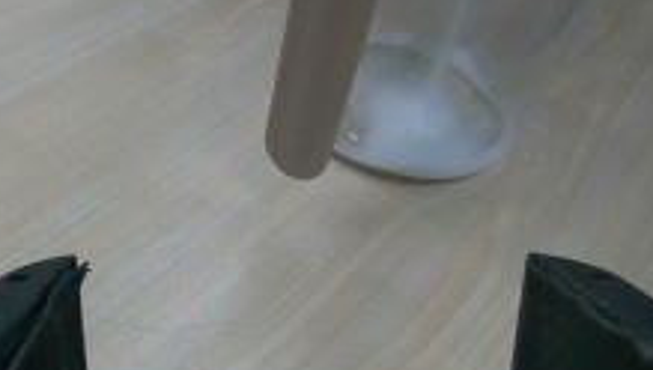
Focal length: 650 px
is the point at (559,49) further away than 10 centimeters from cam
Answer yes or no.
yes
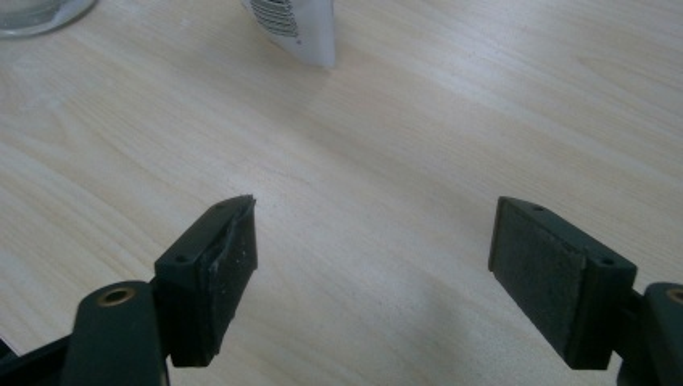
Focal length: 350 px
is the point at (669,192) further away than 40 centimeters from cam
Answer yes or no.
no
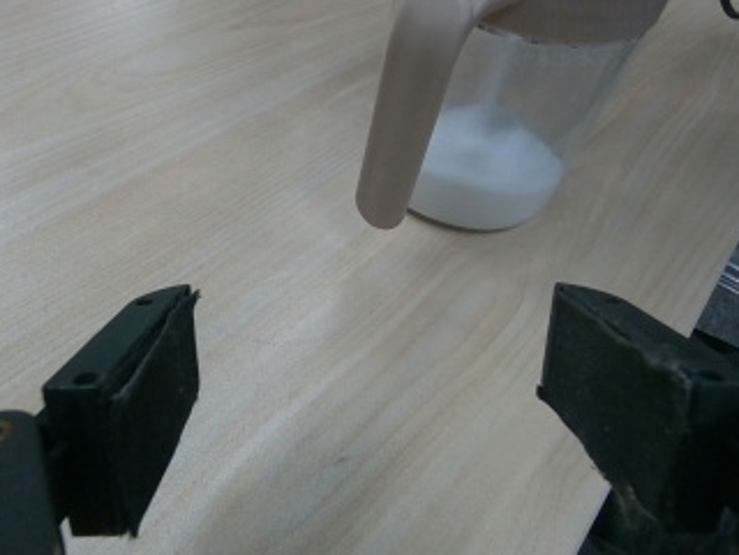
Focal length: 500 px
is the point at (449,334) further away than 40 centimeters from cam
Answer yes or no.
no
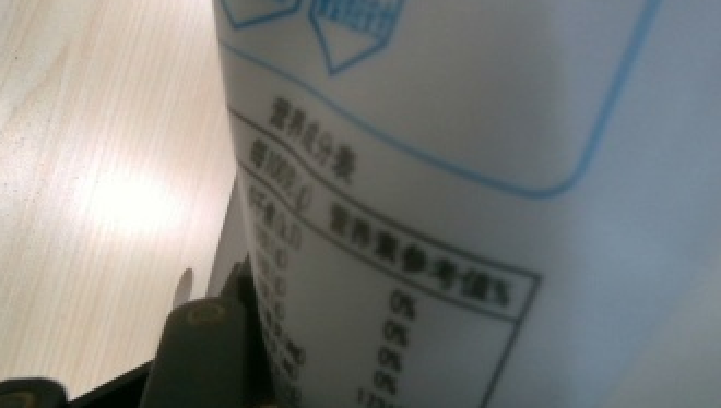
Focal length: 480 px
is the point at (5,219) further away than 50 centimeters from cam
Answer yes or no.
no
